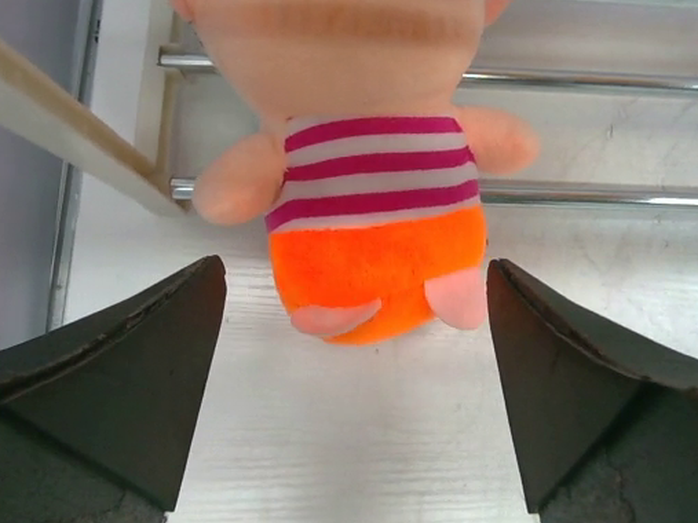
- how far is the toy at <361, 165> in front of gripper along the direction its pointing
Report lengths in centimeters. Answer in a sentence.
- In the gripper's forward direction, the gap from the tips to the toy at <361, 165> measures 3.6 cm.
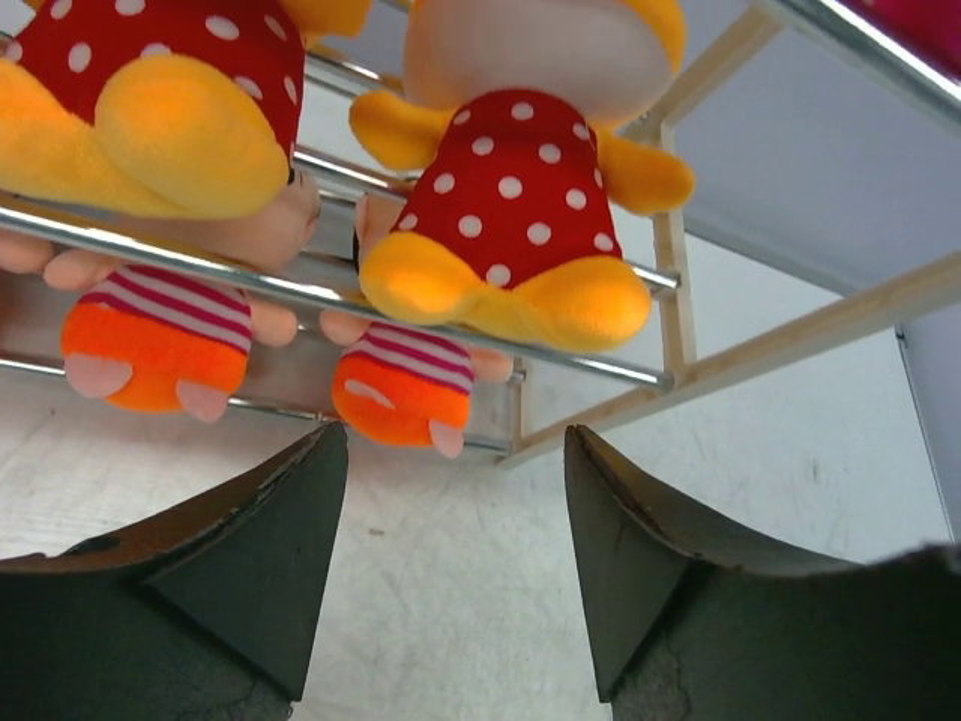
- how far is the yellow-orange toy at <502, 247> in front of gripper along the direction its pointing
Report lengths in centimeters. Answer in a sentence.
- In the gripper's forward direction, the gap from the tips to the yellow-orange toy at <502, 247> measures 8.1 cm.
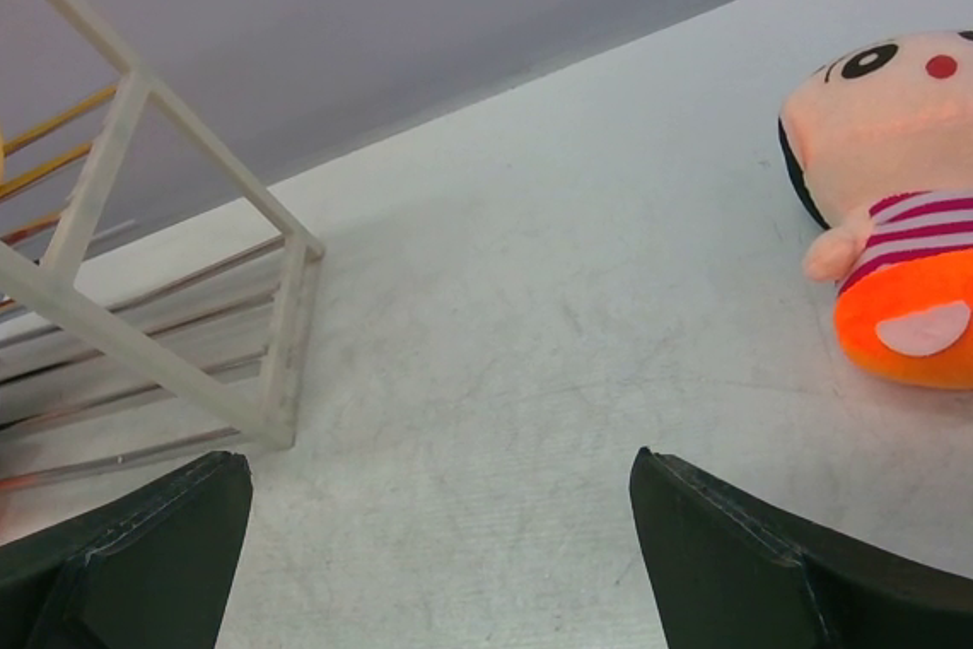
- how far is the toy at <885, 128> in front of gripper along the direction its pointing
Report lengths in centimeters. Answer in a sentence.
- In the gripper's forward direction, the gap from the tips to the toy at <885, 128> measures 17.8 cm.
